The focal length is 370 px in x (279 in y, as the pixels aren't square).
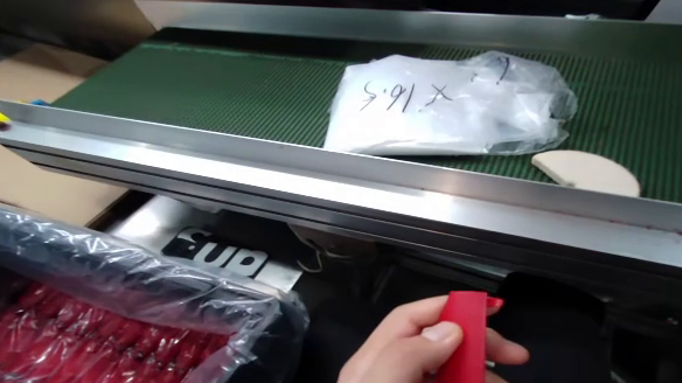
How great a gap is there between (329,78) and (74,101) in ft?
1.115

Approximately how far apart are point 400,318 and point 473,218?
170 millimetres

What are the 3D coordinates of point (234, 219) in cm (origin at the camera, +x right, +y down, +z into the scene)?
(-18.0, 6.7, 65.8)

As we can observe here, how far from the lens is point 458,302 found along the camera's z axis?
154 mm

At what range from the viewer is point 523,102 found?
0.369 meters

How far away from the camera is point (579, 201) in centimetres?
28.2

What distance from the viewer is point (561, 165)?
319 mm

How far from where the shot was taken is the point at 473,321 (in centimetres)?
14.4

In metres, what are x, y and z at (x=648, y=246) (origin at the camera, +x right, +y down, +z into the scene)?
(0.229, 0.052, 0.249)

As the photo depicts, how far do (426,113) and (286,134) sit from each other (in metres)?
0.143

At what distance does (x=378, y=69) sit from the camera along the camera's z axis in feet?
1.467

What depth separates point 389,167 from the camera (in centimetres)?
34.4

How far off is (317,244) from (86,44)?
0.879 metres

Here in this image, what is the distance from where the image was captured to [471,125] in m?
0.371

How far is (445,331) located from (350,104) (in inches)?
13.14

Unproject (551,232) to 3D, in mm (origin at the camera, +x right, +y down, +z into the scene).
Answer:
(164, 42, 274)

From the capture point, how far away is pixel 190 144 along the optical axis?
42.6 centimetres
